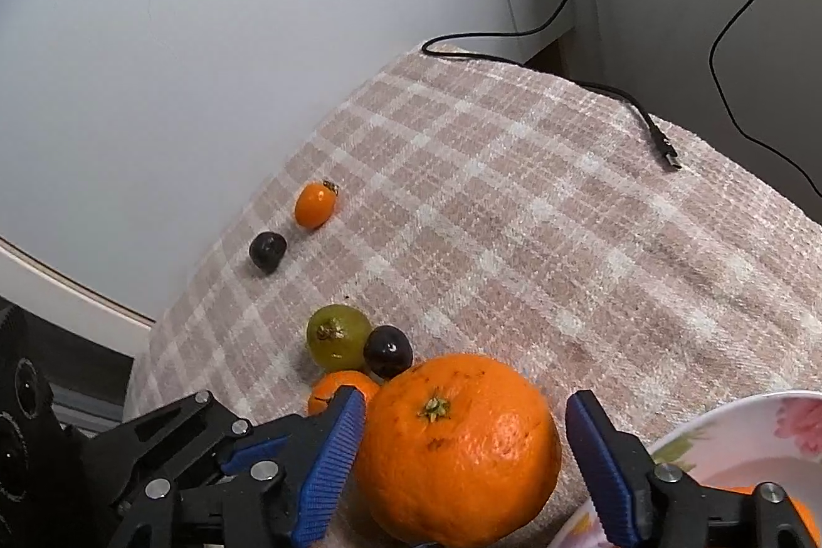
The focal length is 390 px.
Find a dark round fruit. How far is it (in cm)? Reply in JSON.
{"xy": [387, 345], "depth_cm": 16.6}
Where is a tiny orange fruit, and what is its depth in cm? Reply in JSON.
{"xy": [314, 207], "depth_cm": 22.0}
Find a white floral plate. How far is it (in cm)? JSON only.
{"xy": [780, 425], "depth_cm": 9.5}
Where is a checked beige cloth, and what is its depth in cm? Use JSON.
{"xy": [509, 218], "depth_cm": 19.1}
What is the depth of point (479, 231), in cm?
19.4
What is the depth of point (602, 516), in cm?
7.7
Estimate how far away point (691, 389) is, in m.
0.136
